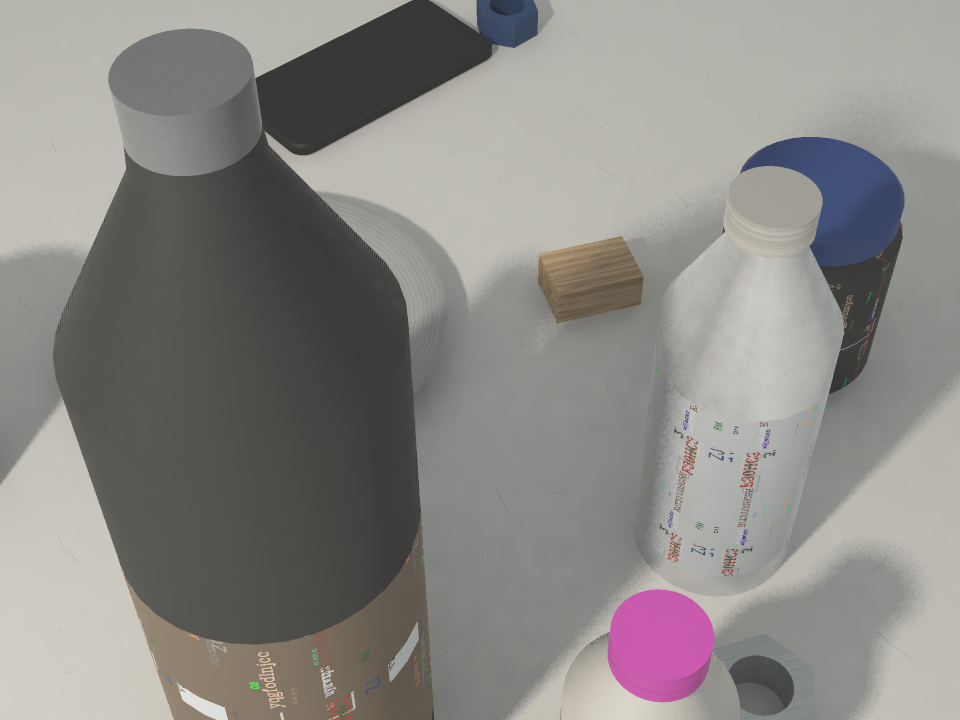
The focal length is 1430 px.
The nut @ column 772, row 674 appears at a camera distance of 21.2 in.
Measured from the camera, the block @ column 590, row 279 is 26.3 in away.
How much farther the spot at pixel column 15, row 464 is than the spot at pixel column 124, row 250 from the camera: 12.1 in.
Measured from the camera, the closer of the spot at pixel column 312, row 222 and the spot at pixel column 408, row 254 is the spot at pixel column 312, row 222.
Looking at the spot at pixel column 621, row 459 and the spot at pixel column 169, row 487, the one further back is the spot at pixel column 621, row 459.
